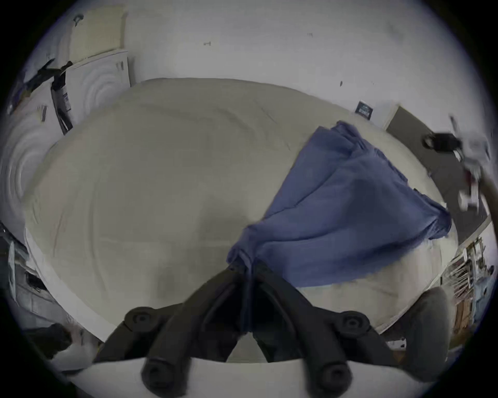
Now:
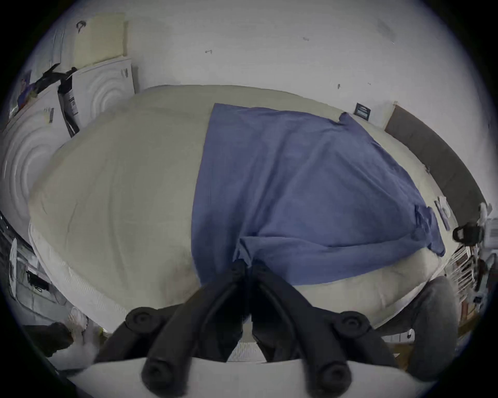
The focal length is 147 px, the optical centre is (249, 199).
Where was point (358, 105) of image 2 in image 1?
[360, 103]
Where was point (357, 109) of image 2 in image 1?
[359, 107]
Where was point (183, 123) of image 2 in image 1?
[171, 122]
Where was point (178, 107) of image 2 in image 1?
[170, 103]
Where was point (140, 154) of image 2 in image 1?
[124, 159]
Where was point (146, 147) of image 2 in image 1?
[131, 150]
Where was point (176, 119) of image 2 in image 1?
[165, 117]
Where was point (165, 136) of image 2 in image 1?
[151, 138]
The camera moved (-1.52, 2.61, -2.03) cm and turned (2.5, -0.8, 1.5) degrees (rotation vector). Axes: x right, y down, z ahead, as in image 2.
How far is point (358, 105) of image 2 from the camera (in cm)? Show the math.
Same point in image 1: (360, 103)
Lens distortion: too large to triangulate
Estimated depth ≈ 84.1 cm
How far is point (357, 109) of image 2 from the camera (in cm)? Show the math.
Same point in image 1: (359, 107)
Lens distortion: too large to triangulate
Estimated depth ≈ 86.5 cm
